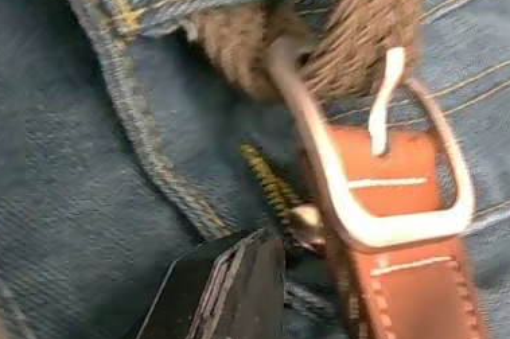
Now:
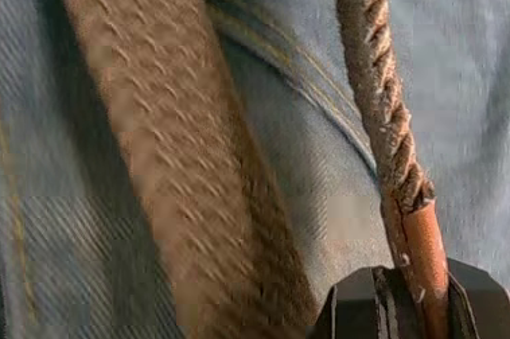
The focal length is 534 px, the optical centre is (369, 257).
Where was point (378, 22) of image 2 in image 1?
moved
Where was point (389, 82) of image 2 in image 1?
moved
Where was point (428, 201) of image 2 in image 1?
moved
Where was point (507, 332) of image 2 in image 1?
on the gripper
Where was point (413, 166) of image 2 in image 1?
moved
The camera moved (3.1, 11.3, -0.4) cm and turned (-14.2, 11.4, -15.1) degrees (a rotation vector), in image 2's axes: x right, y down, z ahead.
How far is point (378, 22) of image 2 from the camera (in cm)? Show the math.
Match in image 1: it moved, so can't triangulate
Estimated depth ≈ 7.4 cm
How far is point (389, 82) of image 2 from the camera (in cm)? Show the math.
Match in image 1: it moved, so can't triangulate
Estimated depth ≈ 7.7 cm
